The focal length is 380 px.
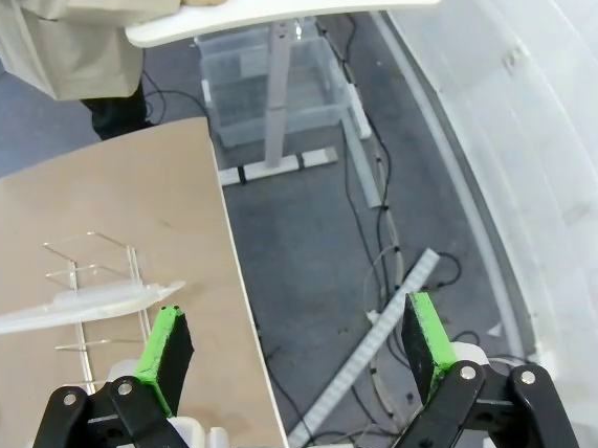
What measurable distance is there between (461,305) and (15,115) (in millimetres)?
2145

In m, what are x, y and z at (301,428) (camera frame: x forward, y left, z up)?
(1.180, -0.005, -0.702)

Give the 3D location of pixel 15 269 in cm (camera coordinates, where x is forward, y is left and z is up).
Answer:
(41.4, 38.6, -6.1)

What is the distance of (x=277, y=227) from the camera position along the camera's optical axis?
1.385 meters

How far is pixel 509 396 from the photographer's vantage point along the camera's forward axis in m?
0.084

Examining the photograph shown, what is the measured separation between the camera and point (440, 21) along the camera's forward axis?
4.361 feet

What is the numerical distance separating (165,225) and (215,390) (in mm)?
204

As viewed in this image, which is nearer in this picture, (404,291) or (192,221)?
(192,221)

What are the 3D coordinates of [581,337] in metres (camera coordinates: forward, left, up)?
(0.985, -0.945, -0.380)

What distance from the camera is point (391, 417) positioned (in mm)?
1216

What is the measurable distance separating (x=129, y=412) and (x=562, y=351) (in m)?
1.474

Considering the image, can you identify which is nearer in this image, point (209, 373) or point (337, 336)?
point (209, 373)

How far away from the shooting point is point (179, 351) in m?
0.119

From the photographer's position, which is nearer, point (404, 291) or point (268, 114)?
point (268, 114)

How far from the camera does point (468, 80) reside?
4.262 ft

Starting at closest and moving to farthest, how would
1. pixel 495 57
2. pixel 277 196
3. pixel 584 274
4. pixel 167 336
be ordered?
pixel 167 336
pixel 584 274
pixel 495 57
pixel 277 196

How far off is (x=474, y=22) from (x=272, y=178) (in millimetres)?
965

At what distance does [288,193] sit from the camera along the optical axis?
56.17 inches

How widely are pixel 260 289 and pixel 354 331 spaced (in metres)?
0.362

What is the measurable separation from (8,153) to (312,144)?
137.6 centimetres

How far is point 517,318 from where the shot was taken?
1312 mm

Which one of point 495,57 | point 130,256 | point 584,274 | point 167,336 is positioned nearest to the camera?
point 167,336

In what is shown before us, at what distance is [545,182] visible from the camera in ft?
3.470
